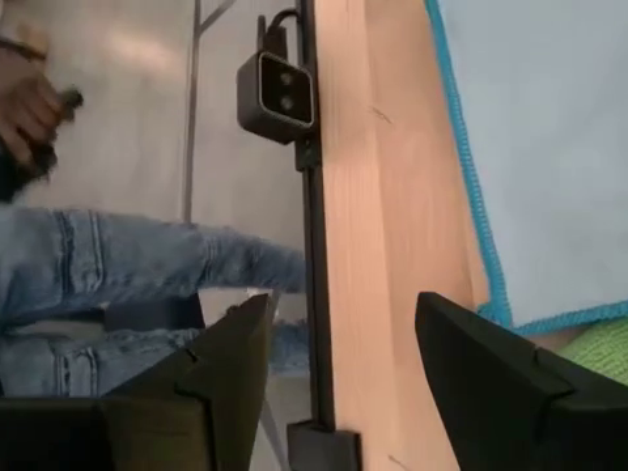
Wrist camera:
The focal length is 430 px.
Using depth, how far is the spot at pixel [100, 83] from the spot at pixel [559, 79]?
(A) 18.42 m
(B) 1.85 m
(C) 3.98 m
(D) 8.56 m
(C)
Using depth, how far is the spot at pixel [157, 353] from the spot at pixel [113, 47]?
(A) 3.52 m
(B) 1.21 m
(C) 2.06 m
(D) 0.71 m
(A)
Using depth, how far is the spot at pixel [106, 158] from the spot at pixel [71, 165]?
(A) 0.85 m
(B) 1.49 m
(C) 0.27 m
(D) 0.48 m
(A)
Which one's nearer, the spot at pixel [113, 47] or the spot at pixel [559, 79]?
(A) the spot at pixel [559, 79]
(B) the spot at pixel [113, 47]
(A)
Would the spot at pixel [71, 165] be farther from the viewpoint than the spot at pixel [106, 158]?
(A) Yes
(B) No
(A)
